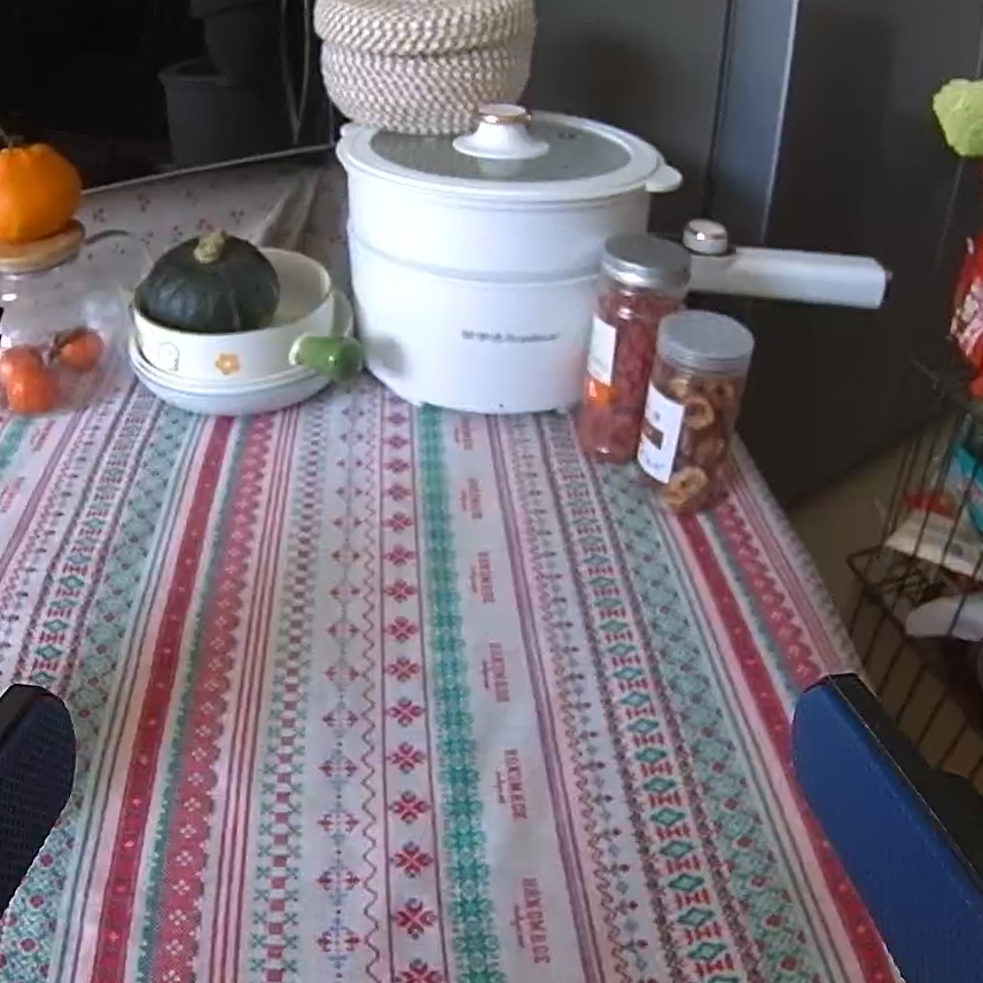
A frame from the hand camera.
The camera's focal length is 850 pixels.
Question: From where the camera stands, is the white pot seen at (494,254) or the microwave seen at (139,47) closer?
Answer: white pot

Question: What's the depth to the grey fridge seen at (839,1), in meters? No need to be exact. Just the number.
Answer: 0.63

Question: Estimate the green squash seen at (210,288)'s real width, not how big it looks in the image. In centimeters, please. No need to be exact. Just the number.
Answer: 10

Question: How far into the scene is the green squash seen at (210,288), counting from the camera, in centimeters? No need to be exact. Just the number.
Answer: 58

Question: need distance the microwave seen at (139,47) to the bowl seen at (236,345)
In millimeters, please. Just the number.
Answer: 313

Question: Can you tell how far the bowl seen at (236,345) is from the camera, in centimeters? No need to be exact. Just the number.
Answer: 57

